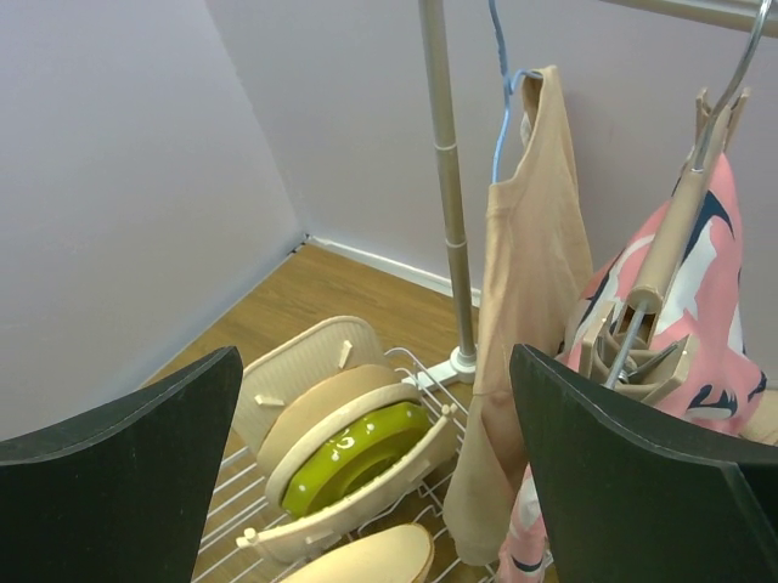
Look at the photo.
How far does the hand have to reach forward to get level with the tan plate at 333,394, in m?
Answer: 0.171 m
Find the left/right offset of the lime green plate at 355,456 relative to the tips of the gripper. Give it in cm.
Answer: 3.0 cm left
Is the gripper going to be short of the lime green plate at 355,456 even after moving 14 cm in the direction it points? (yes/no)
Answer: No
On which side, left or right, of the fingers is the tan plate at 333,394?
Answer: Left
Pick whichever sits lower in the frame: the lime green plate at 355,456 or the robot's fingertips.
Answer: The lime green plate at 355,456
